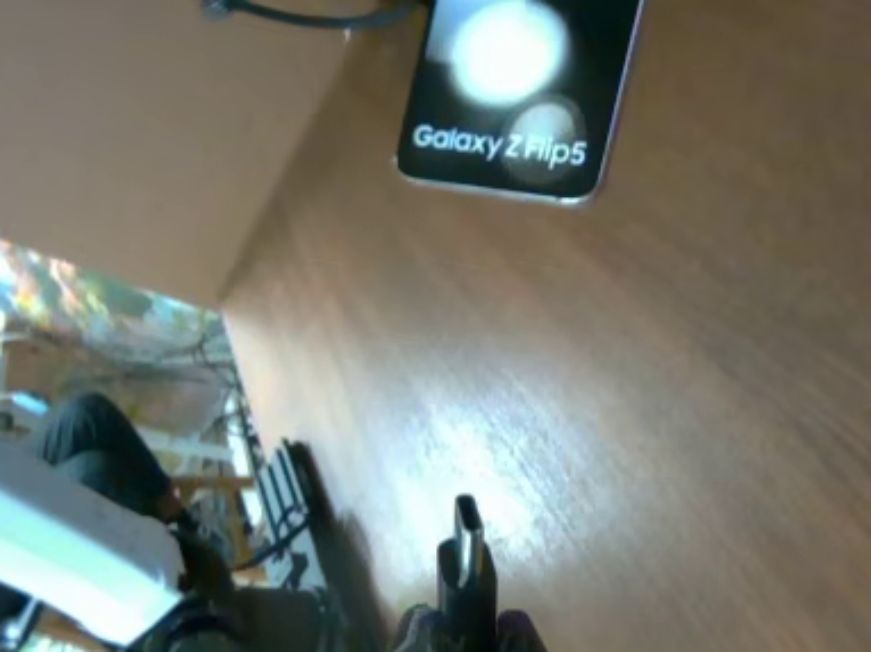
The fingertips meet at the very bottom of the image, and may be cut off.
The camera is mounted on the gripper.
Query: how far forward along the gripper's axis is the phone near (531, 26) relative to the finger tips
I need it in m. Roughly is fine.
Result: 0.18
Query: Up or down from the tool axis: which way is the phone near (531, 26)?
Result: up
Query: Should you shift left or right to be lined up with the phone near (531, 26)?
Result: right
